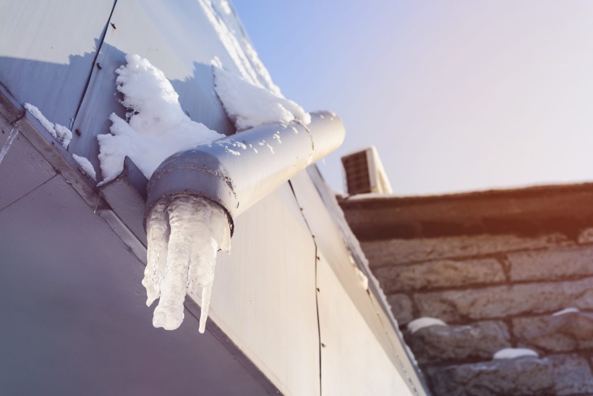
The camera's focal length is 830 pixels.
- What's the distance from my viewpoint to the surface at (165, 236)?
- 41.0 in
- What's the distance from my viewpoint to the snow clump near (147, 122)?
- 47.4 in
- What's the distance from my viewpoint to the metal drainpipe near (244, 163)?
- 44.9 in
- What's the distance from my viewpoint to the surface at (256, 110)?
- 60.0 in
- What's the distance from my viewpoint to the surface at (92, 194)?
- 41.9 in
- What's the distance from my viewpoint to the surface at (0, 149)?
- 39.9 in
